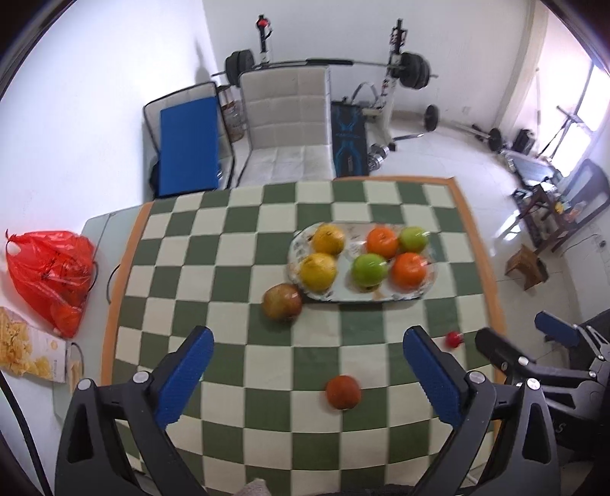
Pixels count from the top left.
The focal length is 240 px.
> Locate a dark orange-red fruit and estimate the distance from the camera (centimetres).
column 343, row 392, 28.8cm
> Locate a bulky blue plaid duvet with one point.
I don't see the bulky blue plaid duvet anywhere in the frame.
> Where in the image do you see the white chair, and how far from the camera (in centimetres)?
column 285, row 121, 95.5cm
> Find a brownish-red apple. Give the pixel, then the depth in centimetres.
column 282, row 301, 34.4cm
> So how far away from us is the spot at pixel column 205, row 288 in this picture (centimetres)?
41.9cm
